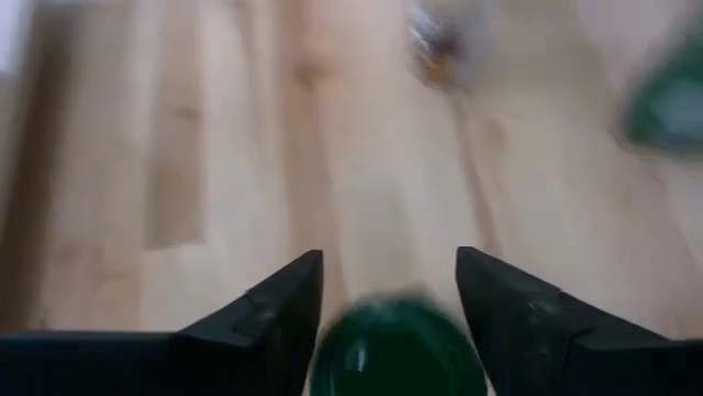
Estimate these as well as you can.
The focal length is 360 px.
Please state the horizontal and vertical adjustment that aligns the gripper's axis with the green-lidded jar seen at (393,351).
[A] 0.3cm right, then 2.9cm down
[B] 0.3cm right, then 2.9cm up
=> A
